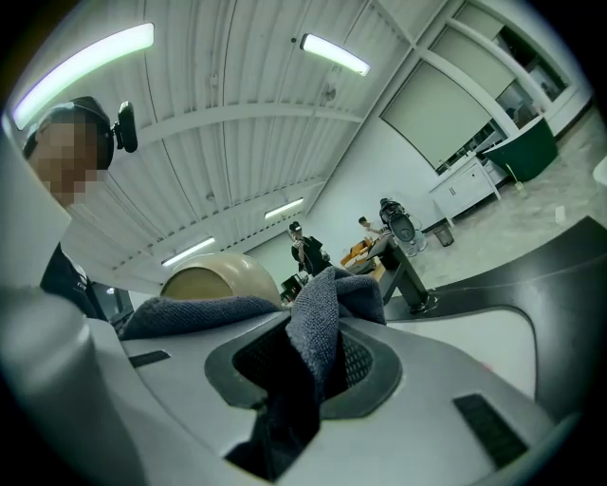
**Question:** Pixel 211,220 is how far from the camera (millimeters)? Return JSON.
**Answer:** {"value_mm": 2520}

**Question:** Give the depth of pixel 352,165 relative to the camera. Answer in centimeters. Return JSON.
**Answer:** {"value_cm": 328.3}

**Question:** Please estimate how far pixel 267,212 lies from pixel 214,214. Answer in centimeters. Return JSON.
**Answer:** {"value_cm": 115.9}

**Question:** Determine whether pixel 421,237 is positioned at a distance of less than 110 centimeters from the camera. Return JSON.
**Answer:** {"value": false}

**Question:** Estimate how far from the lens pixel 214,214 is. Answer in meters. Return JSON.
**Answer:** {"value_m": 2.556}

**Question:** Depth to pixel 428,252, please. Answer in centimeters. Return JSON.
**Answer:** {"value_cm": 187.6}

